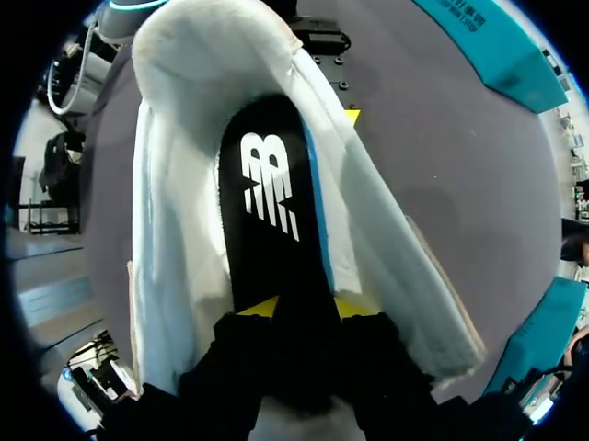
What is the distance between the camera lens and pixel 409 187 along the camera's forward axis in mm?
135

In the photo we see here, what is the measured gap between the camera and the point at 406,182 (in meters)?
0.14

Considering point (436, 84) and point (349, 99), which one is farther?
point (436, 84)

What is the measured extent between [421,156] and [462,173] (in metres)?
0.05

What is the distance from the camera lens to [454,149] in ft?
0.44

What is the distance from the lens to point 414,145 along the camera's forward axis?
5.25 inches

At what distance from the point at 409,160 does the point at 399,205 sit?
0.127 ft

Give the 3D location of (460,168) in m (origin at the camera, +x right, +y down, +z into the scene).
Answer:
(0.144, -0.054, 0.134)

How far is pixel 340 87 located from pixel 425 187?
0.10m

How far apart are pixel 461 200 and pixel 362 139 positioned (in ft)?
0.35

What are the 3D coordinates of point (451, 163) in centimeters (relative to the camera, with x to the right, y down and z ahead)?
(13.1, -5.7, 13.4)

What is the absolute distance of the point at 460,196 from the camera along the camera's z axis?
135 mm

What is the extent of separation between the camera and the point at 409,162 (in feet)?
0.44

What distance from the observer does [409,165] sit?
13.4 centimetres

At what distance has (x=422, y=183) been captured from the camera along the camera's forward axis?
13.5 cm

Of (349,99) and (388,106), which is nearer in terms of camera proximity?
(349,99)

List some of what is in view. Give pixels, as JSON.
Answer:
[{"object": "black insole", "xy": [268, 203]}]
